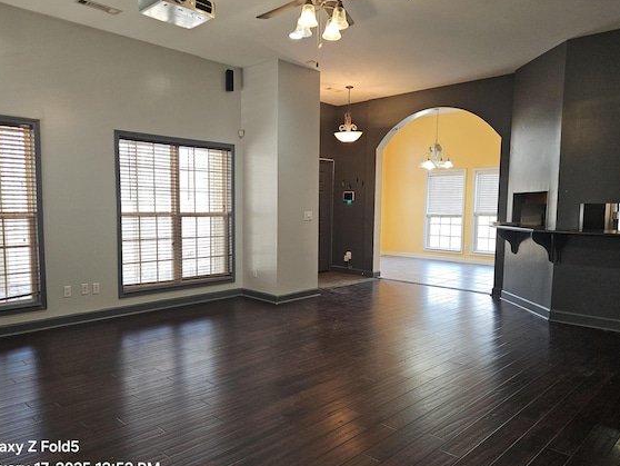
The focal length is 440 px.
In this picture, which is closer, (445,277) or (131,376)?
(131,376)

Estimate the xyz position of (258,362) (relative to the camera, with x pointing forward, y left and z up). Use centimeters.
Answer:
(366, 44, -109)

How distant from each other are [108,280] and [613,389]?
485 cm

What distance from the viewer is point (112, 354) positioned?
3.78 metres

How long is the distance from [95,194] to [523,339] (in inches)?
188

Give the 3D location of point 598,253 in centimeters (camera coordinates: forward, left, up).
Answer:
(486, -315, -22)

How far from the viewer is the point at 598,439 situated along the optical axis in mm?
2520

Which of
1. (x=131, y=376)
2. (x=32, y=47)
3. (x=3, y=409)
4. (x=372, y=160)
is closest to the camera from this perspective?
(x=3, y=409)

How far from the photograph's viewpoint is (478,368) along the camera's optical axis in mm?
3607

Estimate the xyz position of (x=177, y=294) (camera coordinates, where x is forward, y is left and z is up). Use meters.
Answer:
(5.59, 1.72, -0.79)

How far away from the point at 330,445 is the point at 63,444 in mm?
1471

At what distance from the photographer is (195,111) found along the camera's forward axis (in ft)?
18.4

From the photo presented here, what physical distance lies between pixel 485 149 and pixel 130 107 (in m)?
7.69

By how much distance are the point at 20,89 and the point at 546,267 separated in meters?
6.01

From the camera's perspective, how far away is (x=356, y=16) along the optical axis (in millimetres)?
4259

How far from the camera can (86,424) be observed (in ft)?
8.39

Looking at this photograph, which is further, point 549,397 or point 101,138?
point 101,138

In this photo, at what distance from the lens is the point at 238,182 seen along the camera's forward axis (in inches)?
244

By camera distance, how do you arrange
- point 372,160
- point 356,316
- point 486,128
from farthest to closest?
point 486,128, point 372,160, point 356,316

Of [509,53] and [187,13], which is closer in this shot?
[187,13]

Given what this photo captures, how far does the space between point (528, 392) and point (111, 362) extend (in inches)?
128

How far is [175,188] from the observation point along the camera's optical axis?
5.54m

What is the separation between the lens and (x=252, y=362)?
3.66 metres
